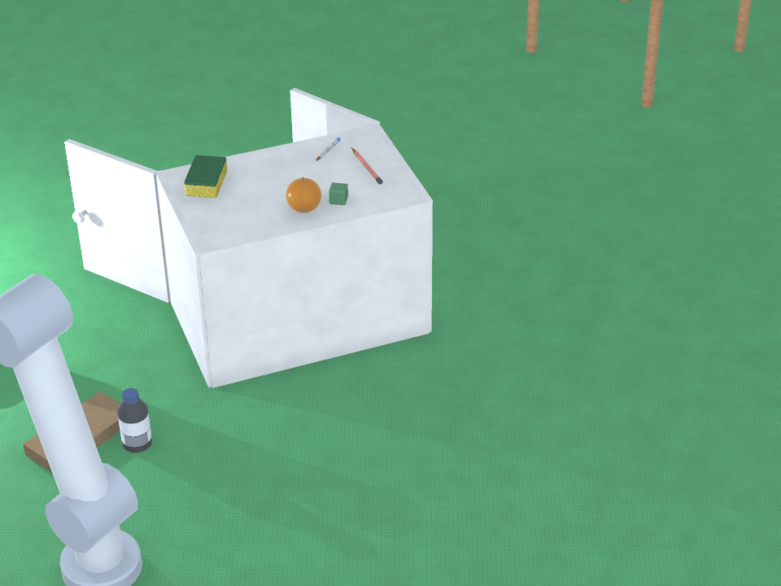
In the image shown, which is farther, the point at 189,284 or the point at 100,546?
the point at 189,284

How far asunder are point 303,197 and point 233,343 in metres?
0.328

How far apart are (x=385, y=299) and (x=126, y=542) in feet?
2.425

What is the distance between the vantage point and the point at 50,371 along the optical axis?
8.763ft

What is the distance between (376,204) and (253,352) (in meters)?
0.381

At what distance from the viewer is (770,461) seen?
3134 millimetres

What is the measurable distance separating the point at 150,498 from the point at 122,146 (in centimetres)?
119.2

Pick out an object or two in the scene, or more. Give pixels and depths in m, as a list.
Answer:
- bottle (134,422): 3.122 m
- pencil (367,167): 3.316 m

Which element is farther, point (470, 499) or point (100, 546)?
point (470, 499)

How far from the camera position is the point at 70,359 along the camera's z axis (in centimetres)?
338.5

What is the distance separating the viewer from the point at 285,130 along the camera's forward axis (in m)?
4.047

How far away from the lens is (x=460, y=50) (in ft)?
14.247

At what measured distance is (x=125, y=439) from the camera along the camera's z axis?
3154mm

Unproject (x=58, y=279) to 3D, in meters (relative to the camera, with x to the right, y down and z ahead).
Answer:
(-0.713, -0.029, 3.593)

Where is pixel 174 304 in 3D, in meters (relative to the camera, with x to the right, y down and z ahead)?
(-0.450, 0.025, 3.484)

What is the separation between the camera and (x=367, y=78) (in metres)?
4.235

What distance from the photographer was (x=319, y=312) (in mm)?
3297

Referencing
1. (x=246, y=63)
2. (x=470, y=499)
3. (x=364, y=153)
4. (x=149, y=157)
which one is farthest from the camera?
(x=246, y=63)
